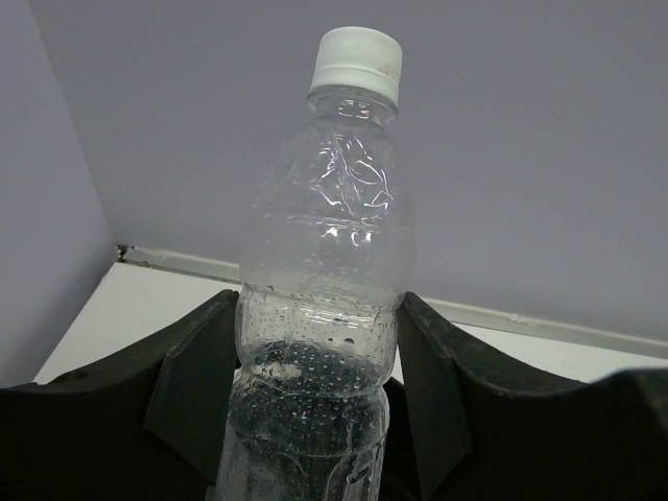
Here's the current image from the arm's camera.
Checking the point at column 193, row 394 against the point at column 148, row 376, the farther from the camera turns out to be the point at column 193, row 394.
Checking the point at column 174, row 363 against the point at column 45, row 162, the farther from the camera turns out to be the point at column 45, row 162.
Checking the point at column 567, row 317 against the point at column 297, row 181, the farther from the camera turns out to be the point at column 567, row 317.
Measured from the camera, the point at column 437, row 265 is 23.4in away.
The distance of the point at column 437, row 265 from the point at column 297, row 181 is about 19.2in.
